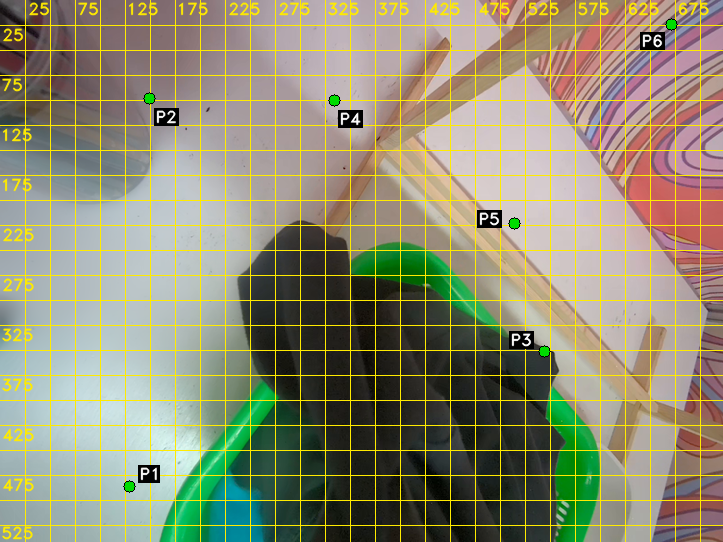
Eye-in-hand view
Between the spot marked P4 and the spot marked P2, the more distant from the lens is the spot marked P4.
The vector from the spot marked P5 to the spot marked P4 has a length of 275 mm.
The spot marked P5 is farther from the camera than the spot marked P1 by 170 mm.
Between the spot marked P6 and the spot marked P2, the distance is 551 mm.
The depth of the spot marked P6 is 341 mm.
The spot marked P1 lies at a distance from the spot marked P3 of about 347 mm.
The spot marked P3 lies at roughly 253 mm from the camera.
